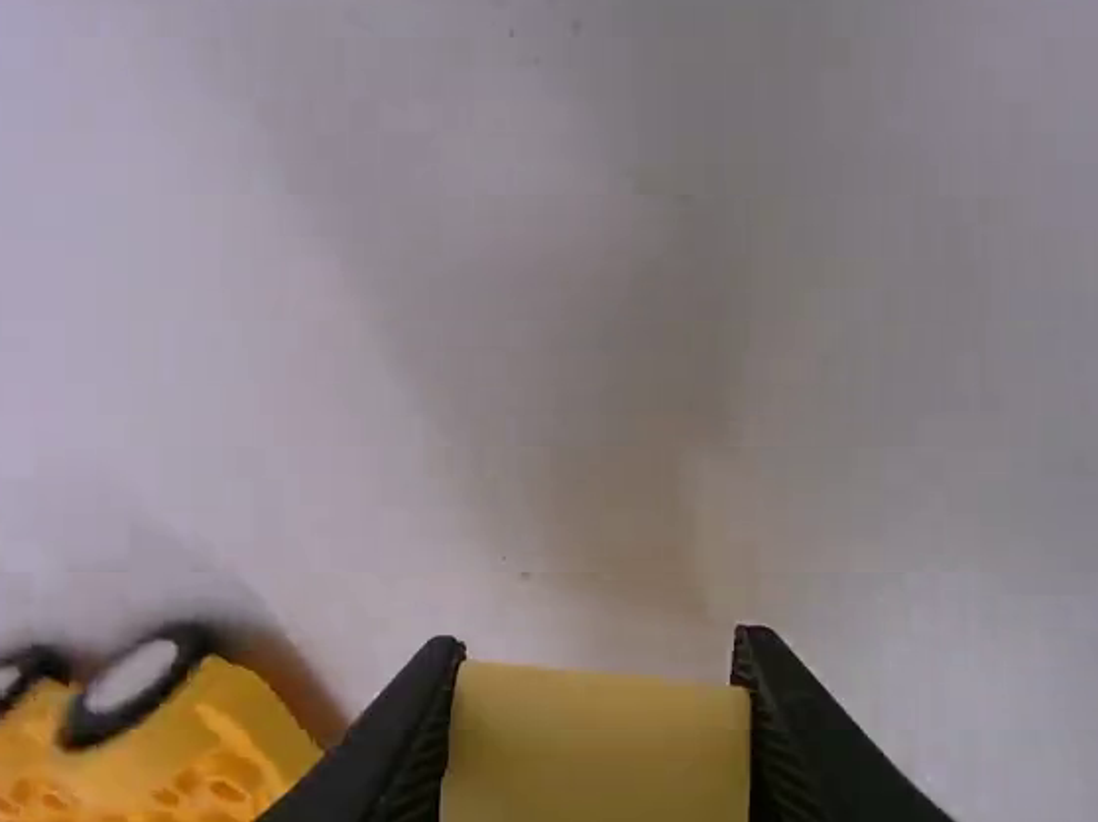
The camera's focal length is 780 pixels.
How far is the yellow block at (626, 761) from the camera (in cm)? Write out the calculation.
Actual size ≈ 3.1 cm
Endpoints: (450, 757), (749, 764)
Apparent size = √((749 - 450)² + (764 - 757)²) = 299 px
Distance = focal length · actual size / apparent size = 780 · 3.1 / 299 = 8.1 cm
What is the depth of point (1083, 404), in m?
0.10
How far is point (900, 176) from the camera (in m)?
0.09
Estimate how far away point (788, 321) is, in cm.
9.8
